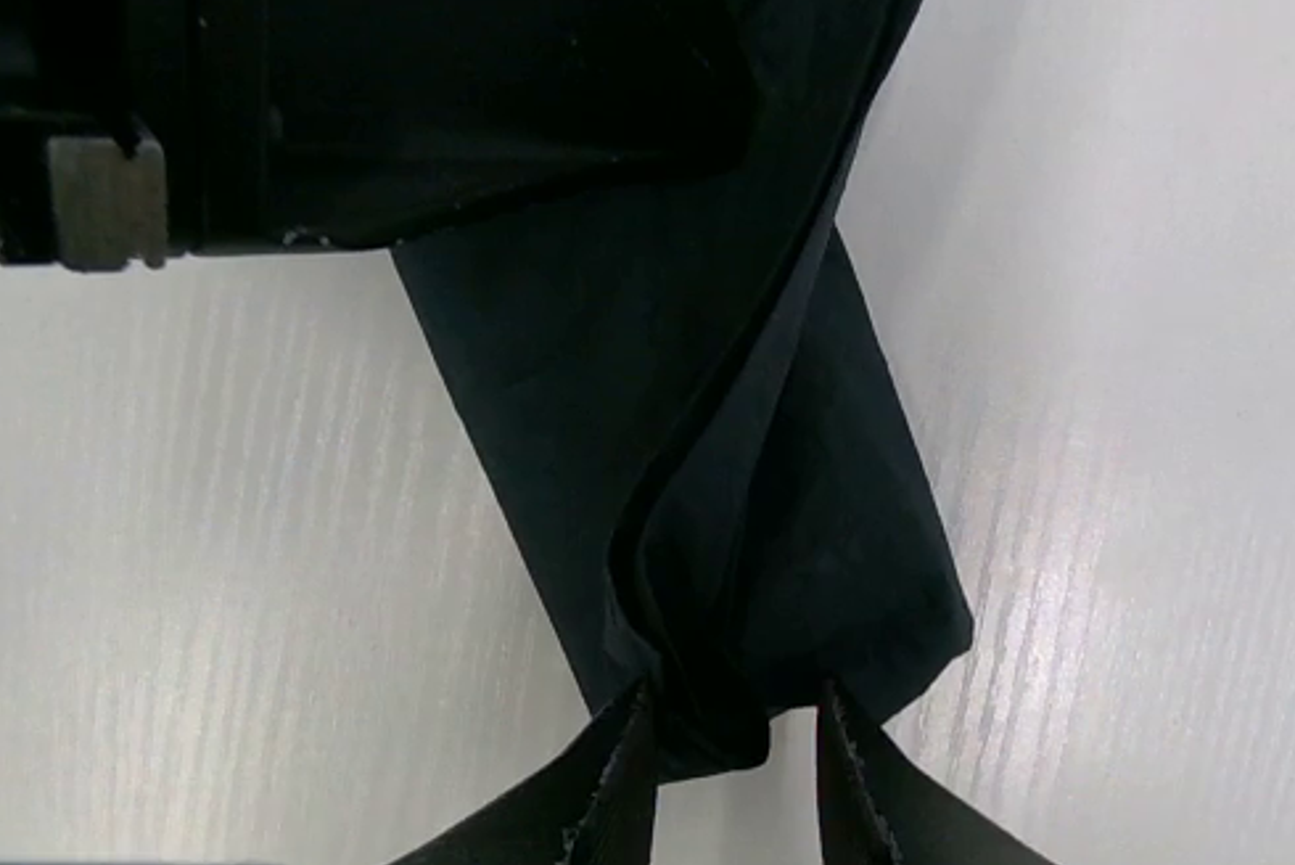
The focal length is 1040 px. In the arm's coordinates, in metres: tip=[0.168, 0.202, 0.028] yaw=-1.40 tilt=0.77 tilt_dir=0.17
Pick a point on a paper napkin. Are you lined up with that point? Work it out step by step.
Paper napkin: at (751, 456)
Where the gripper would land if it went straight down: (736, 695)
Offset right in the picture ~ 0.002 m
Offset up in the picture ~ 0.037 m
Picture right, in the arm's axes = (cos(yaw), sin(yaw)) = (cos(-1.40), sin(-1.40)) = (0.170, -0.985)
Picture up, in the arm's axes = (-sin(yaw), cos(yaw)) = (0.985, 0.170)
Move = offset right * picture right + offset up * picture up = 0.002 * (0.170, -0.985) + 0.037 * (0.985, 0.170) = (0.037, 0.004) m
Goal = tip + move = (0.168, 0.202) + (0.037, 0.004) = (0.205, 0.206) m
Distance to move = sqrt(0.037**2 + 0.004**2) = 0.037 m
Lined up (within 0.02 m)? 0.037 >= 0.02, so no
